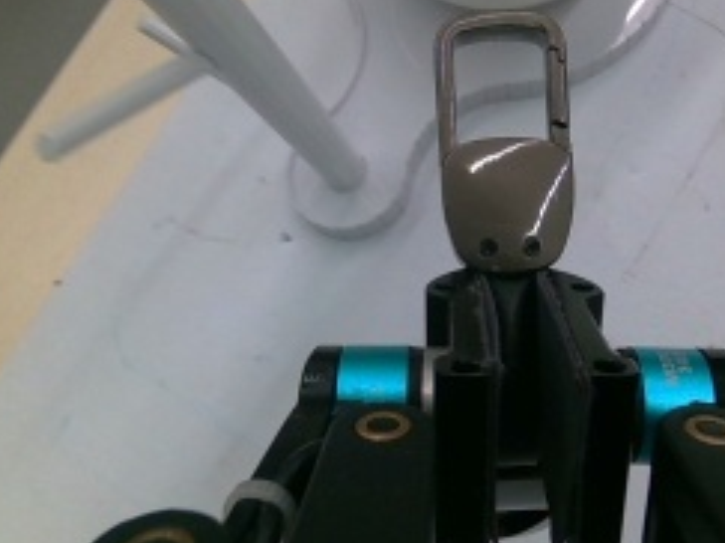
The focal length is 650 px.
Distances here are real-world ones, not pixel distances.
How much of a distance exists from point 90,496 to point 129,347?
7.3cm

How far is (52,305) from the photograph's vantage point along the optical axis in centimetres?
34.9

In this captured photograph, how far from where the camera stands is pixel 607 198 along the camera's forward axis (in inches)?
11.34

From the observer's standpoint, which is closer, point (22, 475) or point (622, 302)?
point (622, 302)

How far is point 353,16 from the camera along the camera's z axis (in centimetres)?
32.9

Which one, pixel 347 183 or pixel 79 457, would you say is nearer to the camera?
pixel 347 183

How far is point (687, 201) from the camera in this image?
278 millimetres

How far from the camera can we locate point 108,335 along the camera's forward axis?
0.338 m

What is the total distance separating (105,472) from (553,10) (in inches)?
12.02

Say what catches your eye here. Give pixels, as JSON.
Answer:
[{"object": "dark metal keychain clip", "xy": [499, 159]}]

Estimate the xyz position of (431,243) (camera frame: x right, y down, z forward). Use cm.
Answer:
(3.3, -1.3, 30.6)

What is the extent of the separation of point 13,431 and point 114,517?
70 millimetres

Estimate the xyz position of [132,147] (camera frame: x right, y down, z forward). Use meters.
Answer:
(-0.122, -0.066, 0.368)

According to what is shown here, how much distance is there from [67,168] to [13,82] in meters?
0.919

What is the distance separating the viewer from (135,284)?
0.339 m

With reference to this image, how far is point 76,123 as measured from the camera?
0.165 m

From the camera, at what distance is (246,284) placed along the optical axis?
1.065 feet

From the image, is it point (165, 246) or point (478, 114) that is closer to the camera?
point (478, 114)
